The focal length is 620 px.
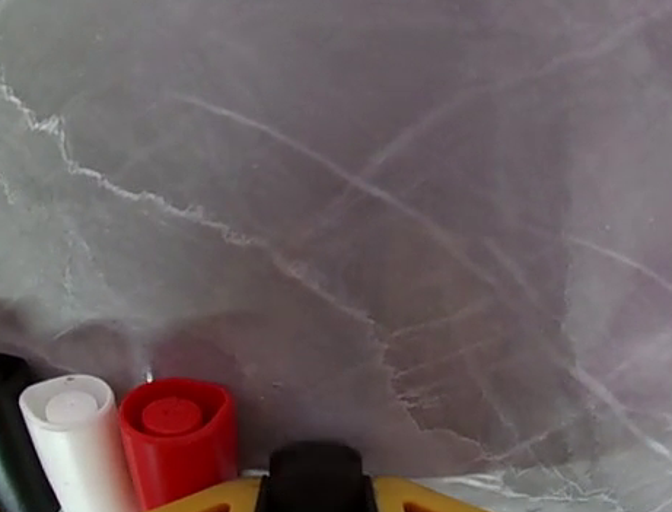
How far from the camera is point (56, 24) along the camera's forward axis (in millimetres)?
75

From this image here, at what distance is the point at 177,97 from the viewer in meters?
0.08

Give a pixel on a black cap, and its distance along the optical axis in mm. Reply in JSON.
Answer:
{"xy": [315, 474], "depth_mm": 85}

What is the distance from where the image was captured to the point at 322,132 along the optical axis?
80 mm

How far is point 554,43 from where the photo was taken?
74mm

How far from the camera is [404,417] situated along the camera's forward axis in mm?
97

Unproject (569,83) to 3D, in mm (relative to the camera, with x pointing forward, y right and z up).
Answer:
(76, 32, 22)

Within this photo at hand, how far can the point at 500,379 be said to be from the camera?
0.09 meters

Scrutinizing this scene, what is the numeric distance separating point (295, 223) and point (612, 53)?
5.0 cm

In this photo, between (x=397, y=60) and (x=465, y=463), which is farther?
(x=465, y=463)

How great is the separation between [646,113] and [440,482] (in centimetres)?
6.9

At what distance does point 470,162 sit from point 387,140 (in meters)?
0.01

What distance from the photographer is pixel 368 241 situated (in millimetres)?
86

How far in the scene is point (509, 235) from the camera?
0.09 meters

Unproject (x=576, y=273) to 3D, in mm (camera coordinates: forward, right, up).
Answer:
(87, 36, -3)

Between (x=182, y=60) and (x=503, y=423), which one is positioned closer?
(x=182, y=60)

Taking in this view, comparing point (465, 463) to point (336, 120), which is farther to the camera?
point (465, 463)

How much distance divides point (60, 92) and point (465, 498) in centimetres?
9.5
